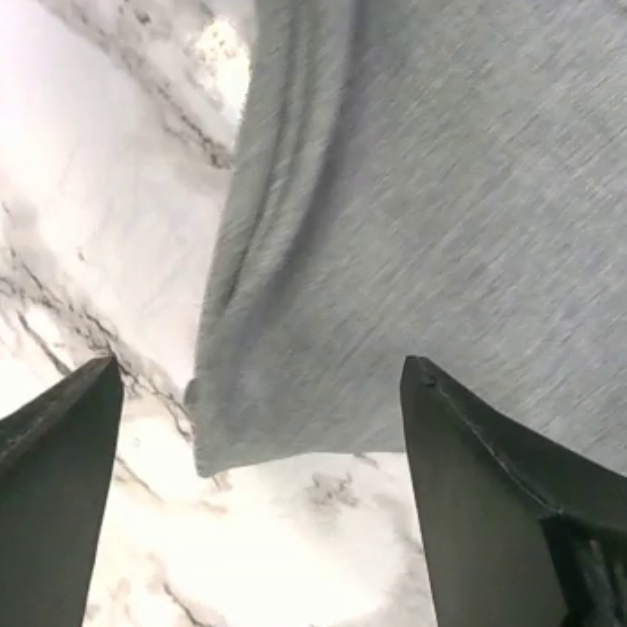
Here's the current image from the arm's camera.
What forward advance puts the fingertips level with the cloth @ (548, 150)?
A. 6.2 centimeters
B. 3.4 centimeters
A
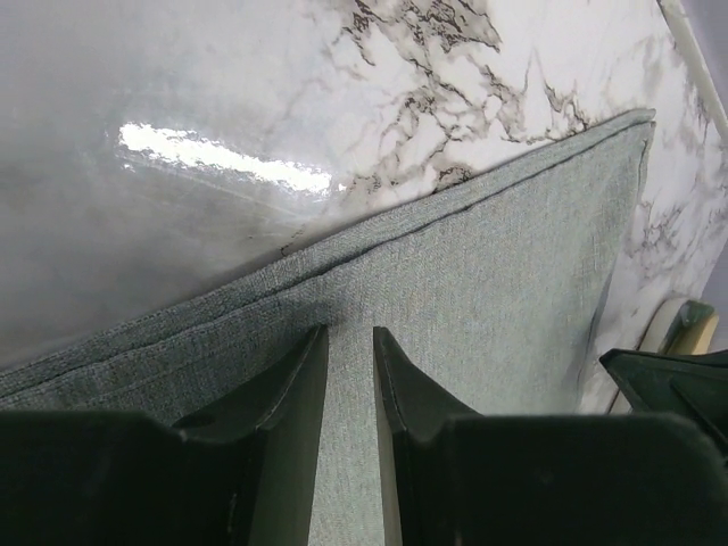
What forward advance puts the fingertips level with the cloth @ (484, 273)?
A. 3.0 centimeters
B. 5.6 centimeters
B
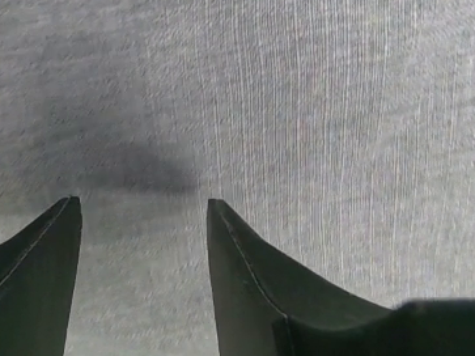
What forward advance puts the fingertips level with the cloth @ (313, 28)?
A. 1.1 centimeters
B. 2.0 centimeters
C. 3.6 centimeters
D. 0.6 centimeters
C
